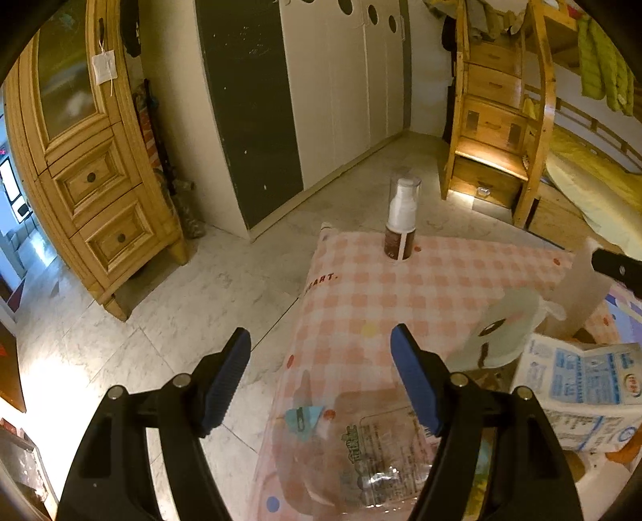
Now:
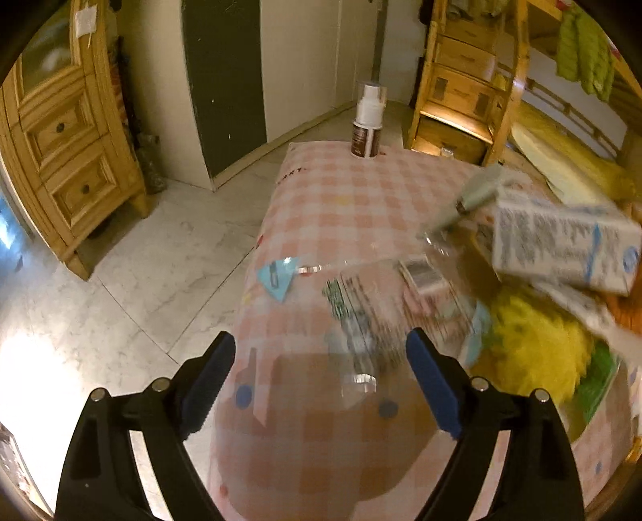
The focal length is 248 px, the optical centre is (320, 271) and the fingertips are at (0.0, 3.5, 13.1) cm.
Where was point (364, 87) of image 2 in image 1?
[397, 188]
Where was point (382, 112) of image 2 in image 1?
[414, 212]
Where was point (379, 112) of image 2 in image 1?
[412, 214]
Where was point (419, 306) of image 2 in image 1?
[423, 454]
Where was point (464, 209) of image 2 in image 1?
[484, 367]
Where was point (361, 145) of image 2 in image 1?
[395, 248]
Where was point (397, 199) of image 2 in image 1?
[426, 323]
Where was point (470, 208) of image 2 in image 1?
[490, 367]
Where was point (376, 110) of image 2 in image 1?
[409, 213]
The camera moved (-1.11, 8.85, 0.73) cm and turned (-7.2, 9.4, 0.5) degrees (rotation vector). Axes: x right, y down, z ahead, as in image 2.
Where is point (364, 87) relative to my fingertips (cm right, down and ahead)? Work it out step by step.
In image 1: (397, 188)
Lens distortion: too large to triangulate
Depth by eye ≈ 21.2 cm
Right of the camera ≈ 4.8 cm
Down from the camera ≈ -19.9 cm
Offset = (right, down, depth) - fingertips = (4.8, -19.9, 21.2) - (0.0, 3.5, 13.1) = (4.8, -23.4, 8.1) cm
Would the fingertips close on that exact spot? no
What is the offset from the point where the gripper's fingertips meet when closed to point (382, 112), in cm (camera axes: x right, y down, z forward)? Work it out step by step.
In image 1: (414, 212)
Lens distortion: too large to triangulate
Depth by eye ≈ 23.6 cm
Right of the camera ≈ 7.1 cm
Down from the camera ≈ -18.2 cm
Offset = (right, down, depth) - fingertips = (7.1, -18.2, 23.6) - (0.0, 3.5, 13.1) = (7.1, -21.7, 10.5) cm
Would the fingertips close on that exact spot? no
